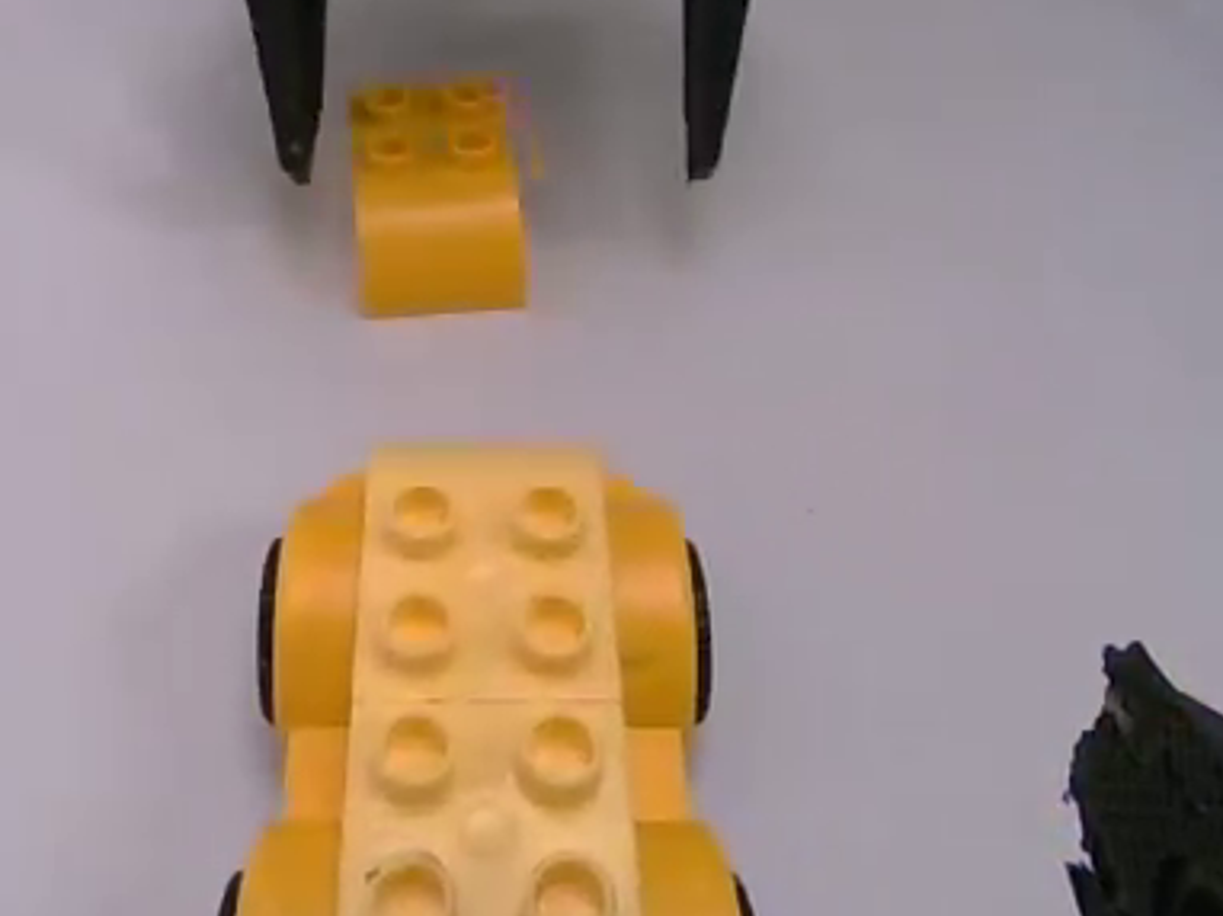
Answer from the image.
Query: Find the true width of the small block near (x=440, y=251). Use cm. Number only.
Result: 3.1
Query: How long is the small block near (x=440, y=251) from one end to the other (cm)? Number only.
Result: 4.8
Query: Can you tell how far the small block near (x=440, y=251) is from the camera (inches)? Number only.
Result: 9.4
